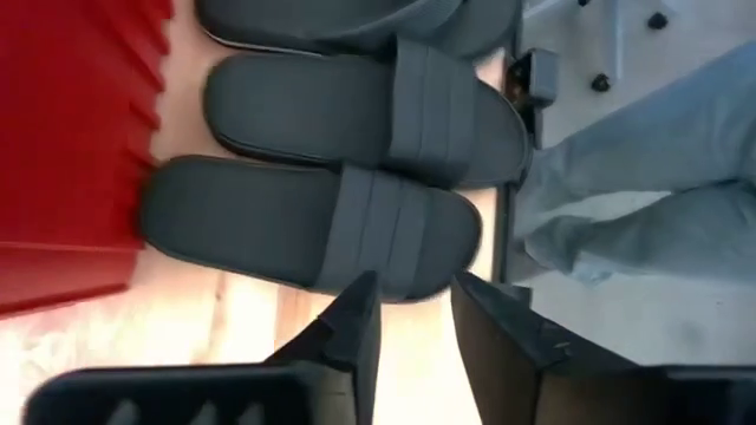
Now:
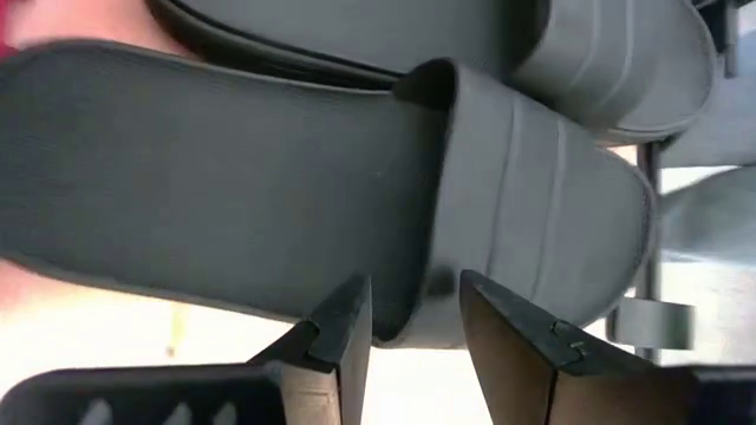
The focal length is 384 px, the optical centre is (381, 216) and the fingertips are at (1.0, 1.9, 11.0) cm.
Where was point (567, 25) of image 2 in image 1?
[404, 133]
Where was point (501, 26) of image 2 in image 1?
[381, 129]
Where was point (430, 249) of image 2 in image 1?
[327, 248]
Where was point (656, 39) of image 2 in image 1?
[479, 130]
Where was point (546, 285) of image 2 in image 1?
[398, 264]
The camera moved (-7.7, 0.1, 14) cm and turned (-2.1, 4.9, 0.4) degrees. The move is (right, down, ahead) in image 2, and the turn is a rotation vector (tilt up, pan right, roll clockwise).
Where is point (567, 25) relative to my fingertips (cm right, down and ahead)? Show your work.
In image 1: (404, 133)
Lens distortion: small
Without the rotation = (404, 133) rotated by (2.1, -4.9, -0.4) degrees = (371, 118)
Shift in x = 371 - 567 = -196 px
Pixels from centre = 371 - 381 = -10 px
Depth = (focal length × move right - pixels from centre × move ahead) / shift = (384 × (-7.7) - (-10) × 14) / (-196) = (-2956.8 - (-140)) / (-196) = -2816.8 / (-196) = 14.4 cm
Right of the camera ≈ 7.1 cm
Down from the camera ≈ -7.3 cm
Offset = (right, down, depth) - fingertips = (7.1, -7.3, 14.4) - (1.0, 1.9, 11.0) = (6.1, -9.2, 3.4) cm
Between the fingers? no
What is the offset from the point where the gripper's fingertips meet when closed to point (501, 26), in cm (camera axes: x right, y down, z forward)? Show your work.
In image 1: (381, 129)
Lens distortion: small
Without the rotation = (381, 129) rotated by (2.1, -4.9, -0.4) degrees = (347, 114)
Shift in x = 347 - 501 = -154 px
Pixels from centre = 347 - 381 = -34 px
Depth = (focal length × move right - pixels from centre × move ahead) / shift = (384 × (-7.7) - (-34) × 14) / (-154) = (-2956.8 - (-476)) / (-154) = -2480.8 / (-154) = 16.1 cm
Right of the camera = (x - centre x) × depth / focal length = (501 - 381) × 16.1 / 384 = 5.0 cm
Down from the camera = (y - centre y) × depth / focal length = (26 - 216) × 16.1 / 384 = -8.0 cm
Offset = (right, down, depth) - fingertips = (5.0, -8.0, 16.1) - (1.0, 1.9, 11.0) = (4.0, -9.9, 5.1) cm
Between the fingers? no
